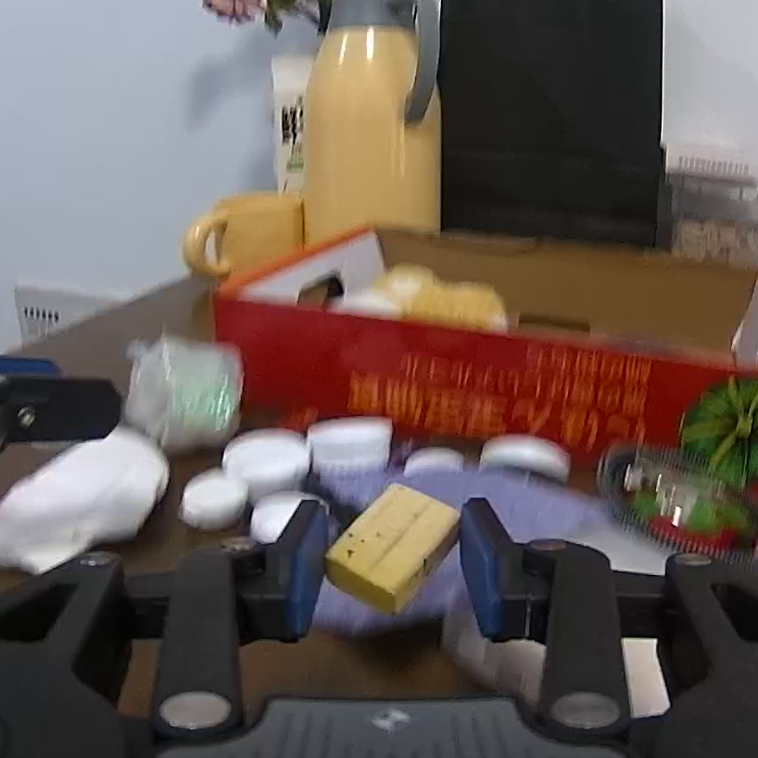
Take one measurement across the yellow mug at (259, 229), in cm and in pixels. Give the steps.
Physical span ≈ 12.8 cm
Opposite edges: (181, 250), (303, 219)
Apparent span = √((303 - 181)² + (250 - 219)²) = 126 px
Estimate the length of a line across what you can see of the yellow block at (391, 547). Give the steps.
Physical span ≈ 2.5 cm
Opposite edges: (352, 597), (431, 497)
Apparent span = √((431 - 352)² + (597 - 497)²) = 127 px
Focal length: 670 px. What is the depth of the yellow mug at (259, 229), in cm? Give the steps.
Depth = focal length × physical span / apparent span = 670 × 12.8 / 126 = 68.1 cm
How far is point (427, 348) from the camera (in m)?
0.325
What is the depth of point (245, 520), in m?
0.284
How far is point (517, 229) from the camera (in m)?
0.711
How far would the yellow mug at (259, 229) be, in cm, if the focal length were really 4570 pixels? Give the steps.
Depth = focal length × physical span / apparent span = 4570 × 12.8 / 126 = 464.3 cm
